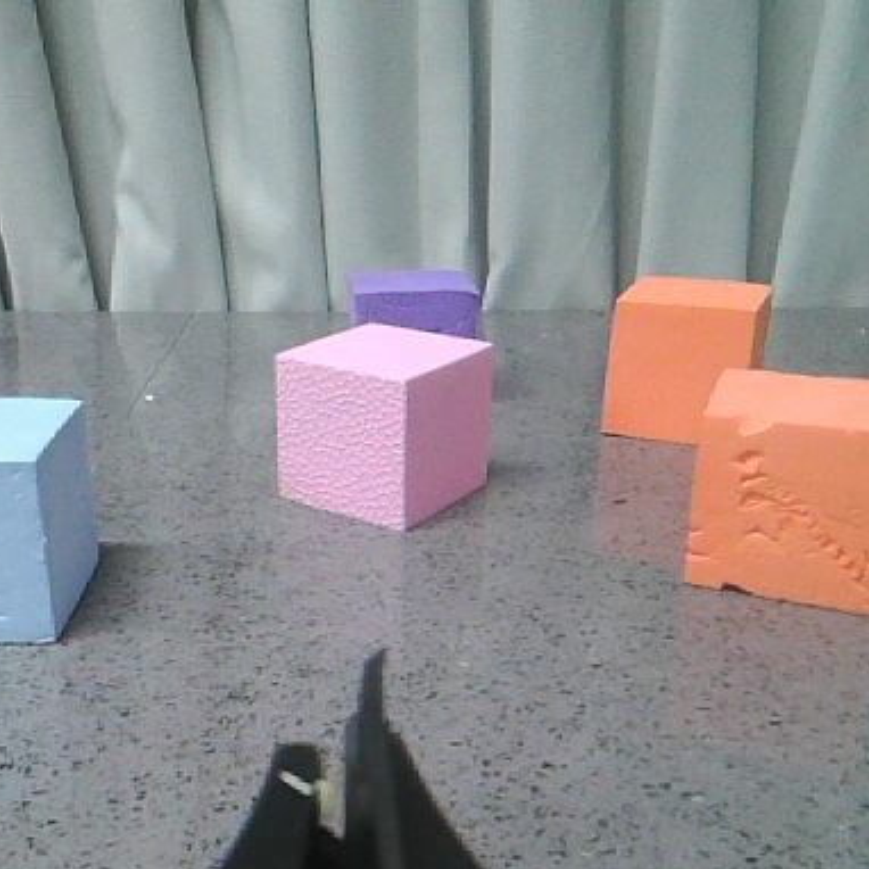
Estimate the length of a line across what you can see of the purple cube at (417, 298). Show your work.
Physical size ≈ 6.1 cm
Endpoints: (354, 290), (480, 306)
Size in the image = √((480 − 354)² + (306 − 290)²) = 127 px
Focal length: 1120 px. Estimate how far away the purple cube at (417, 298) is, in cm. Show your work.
Distance from the camera = focal length × physical size ÷ size in the image = 1120 × 6.1 ÷ 127 = 53.8 cm
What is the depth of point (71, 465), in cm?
35.9
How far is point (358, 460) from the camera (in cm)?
41.8
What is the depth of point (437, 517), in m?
0.427
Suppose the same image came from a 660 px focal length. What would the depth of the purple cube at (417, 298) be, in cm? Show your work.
Distance from the camera = focal length × physical size ÷ size in the image = 660 × 6.1 ÷ 127 = 31.7 cm
